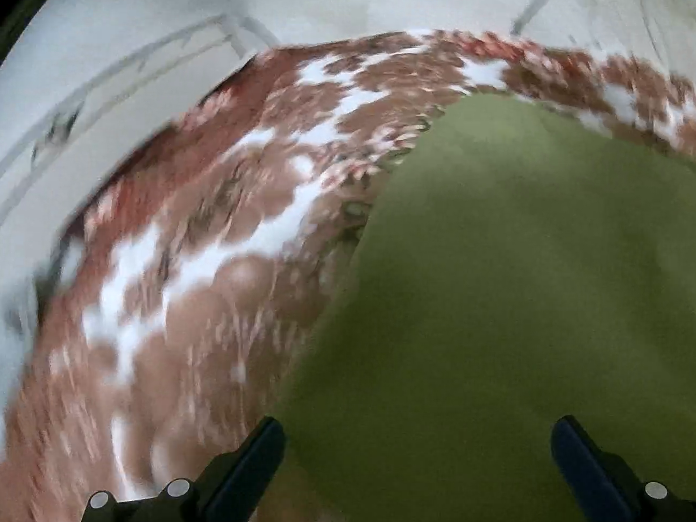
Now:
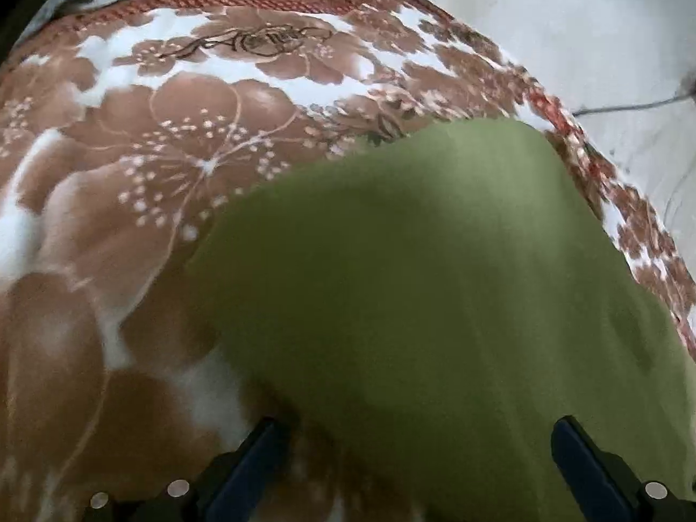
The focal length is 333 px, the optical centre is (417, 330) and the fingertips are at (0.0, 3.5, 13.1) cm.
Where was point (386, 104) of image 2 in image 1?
[343, 187]
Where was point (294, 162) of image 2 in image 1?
[299, 318]
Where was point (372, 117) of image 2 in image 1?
[337, 213]
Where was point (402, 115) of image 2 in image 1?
[361, 187]
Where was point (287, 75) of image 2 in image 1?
[249, 232]
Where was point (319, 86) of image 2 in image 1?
[279, 219]
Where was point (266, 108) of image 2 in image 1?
[250, 282]
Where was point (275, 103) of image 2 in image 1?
[254, 271]
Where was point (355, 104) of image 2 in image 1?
[318, 209]
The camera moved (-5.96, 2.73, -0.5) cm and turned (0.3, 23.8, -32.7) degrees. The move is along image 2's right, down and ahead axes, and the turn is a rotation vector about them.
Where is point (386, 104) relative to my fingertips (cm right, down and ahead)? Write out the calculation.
Same point in image 1: (343, 187)
Lens distortion: too large to triangulate
Depth by eye ≈ 24.2 cm
Right of the camera ≈ -2.7 cm
Down from the camera ≈ -19.8 cm
From the fingertips = (right, down, depth) - fingertips = (-2.7, -19.8, 24.2) - (0.0, 3.5, 13.1) = (-2.7, -23.3, 11.1) cm
If I closed now, would that point be between the fingertips? no
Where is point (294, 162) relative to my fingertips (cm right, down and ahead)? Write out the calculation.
Same point in image 1: (299, 318)
Lens distortion: too large to triangulate
Depth by eye ≈ 16.2 cm
Right of the camera ≈ -7.0 cm
Down from the camera ≈ -9.6 cm
From the fingertips = (right, down, depth) - fingertips = (-7.0, -9.6, 16.2) - (0.0, 3.5, 13.1) = (-7.0, -13.1, 3.1) cm
If I closed now, would that point be between the fingertips? no
